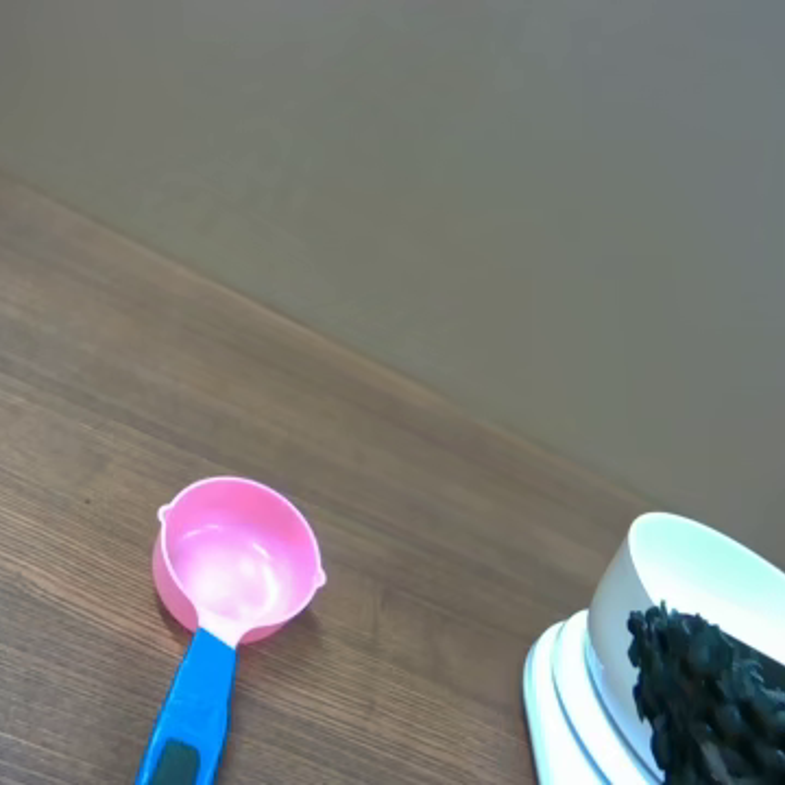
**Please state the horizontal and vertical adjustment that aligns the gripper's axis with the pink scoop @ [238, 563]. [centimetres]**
left by 4.0 centimetres, then down by 14.7 centimetres

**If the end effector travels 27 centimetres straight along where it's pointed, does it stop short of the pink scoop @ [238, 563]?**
no

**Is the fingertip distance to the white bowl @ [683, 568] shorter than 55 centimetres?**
yes

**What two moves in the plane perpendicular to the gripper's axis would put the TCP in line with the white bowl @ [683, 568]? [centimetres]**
right by 19.8 centimetres, then down by 18.5 centimetres

